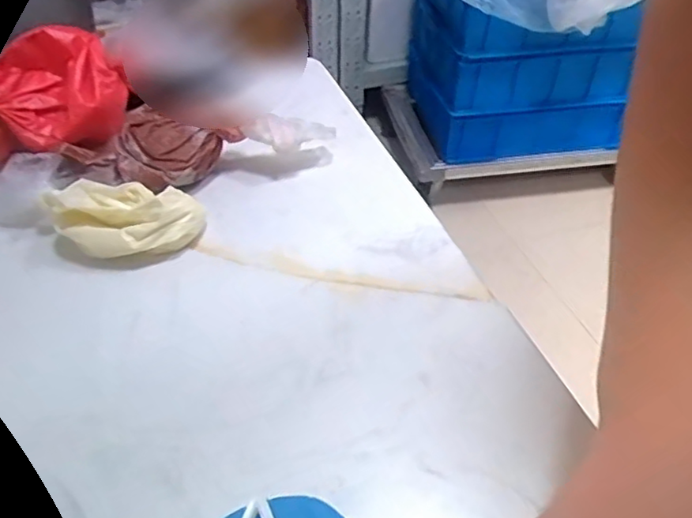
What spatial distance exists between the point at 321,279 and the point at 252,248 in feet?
0.172

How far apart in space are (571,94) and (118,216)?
1.522 m

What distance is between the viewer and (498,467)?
28.6 centimetres

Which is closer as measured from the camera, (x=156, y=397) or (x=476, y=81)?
(x=156, y=397)

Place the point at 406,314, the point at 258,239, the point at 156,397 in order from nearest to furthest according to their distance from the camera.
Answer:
the point at 156,397 < the point at 406,314 < the point at 258,239

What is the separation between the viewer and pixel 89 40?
463 mm

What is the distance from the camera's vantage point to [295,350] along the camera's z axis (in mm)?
341

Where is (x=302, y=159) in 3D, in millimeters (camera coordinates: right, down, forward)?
(-33, -76, 479)

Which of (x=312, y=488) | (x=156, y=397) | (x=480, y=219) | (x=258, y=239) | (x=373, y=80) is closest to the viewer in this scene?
(x=312, y=488)

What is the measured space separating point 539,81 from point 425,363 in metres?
1.444

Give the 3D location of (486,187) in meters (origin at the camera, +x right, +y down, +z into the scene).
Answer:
(0.404, -0.206, 1.810)

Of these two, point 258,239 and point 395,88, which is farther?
point 395,88

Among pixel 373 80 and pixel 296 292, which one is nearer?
pixel 296 292

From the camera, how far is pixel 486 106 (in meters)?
1.626

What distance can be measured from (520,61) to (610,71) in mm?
245

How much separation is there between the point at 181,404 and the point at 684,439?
225 millimetres

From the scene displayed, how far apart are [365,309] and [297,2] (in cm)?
156.4

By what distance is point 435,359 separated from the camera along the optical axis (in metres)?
0.335

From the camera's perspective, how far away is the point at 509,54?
1530 mm

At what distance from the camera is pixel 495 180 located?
1.817 m

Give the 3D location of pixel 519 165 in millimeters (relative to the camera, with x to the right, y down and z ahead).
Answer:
(496, -268, 1796)

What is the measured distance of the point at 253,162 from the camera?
47.9 centimetres

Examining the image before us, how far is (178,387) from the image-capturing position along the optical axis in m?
0.326
